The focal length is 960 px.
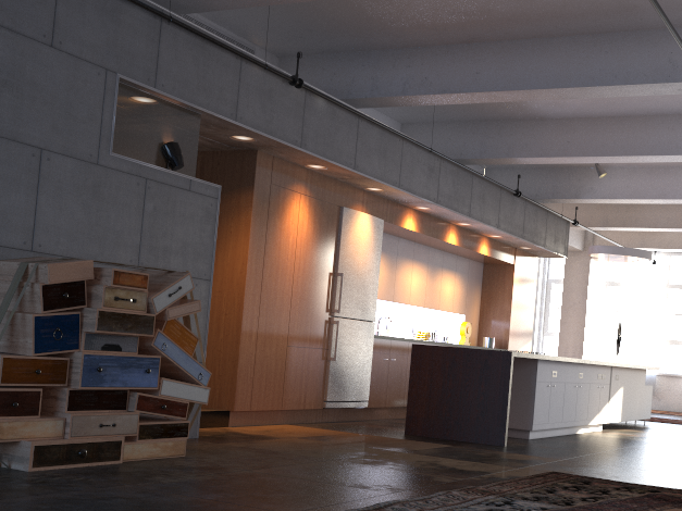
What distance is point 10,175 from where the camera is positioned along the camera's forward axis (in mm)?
6560

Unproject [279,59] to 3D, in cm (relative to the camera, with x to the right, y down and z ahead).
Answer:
(-66, -214, 1083)

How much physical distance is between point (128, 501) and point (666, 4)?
5986mm

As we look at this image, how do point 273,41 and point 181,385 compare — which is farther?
point 273,41

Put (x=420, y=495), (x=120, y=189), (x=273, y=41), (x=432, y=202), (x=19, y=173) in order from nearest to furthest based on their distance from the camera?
1. (x=420, y=495)
2. (x=19, y=173)
3. (x=120, y=189)
4. (x=273, y=41)
5. (x=432, y=202)

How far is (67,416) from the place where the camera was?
6.01 meters

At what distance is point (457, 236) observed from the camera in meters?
13.6

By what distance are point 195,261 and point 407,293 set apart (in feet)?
19.2

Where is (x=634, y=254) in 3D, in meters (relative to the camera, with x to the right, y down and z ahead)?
(4.59, -0.02, 14.75)

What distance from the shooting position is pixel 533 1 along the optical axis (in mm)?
8357

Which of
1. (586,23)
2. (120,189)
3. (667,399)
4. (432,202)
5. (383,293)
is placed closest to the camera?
(120,189)

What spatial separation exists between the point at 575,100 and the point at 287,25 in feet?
11.8

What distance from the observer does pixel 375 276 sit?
11.6 m

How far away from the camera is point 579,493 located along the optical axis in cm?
624

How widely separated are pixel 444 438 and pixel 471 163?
4.49m

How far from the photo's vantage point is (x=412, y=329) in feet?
46.7

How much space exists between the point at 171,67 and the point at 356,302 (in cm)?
416

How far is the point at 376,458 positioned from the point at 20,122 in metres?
3.58

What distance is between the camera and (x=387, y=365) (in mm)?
11977

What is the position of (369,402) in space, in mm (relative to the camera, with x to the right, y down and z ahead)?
(343, 1786, 11608)

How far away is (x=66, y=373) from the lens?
608 cm

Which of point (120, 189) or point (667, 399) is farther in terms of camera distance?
point (667, 399)

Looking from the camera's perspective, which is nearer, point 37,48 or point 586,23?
point 37,48
